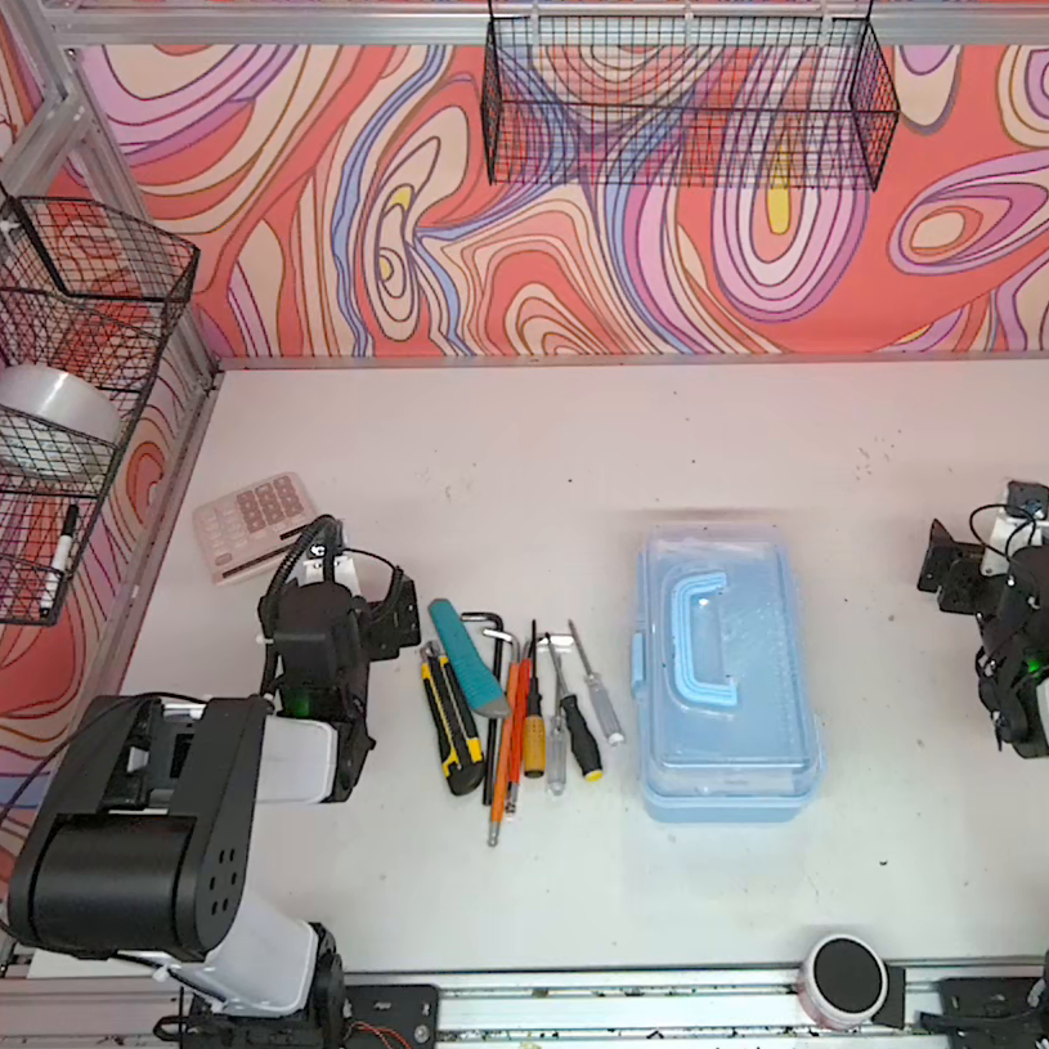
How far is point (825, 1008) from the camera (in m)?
0.718
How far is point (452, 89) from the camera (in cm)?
99.2
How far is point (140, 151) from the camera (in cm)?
103.3
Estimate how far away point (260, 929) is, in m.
0.584
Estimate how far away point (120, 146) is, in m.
1.028
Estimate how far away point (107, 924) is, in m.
0.446
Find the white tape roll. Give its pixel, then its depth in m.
(57, 430), 0.713 m
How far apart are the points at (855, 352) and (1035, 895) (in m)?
0.691
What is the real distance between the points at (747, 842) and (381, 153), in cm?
81.0
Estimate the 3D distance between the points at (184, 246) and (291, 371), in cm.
41.1
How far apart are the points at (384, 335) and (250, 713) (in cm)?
80.4
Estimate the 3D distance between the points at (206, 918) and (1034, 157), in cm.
106.5
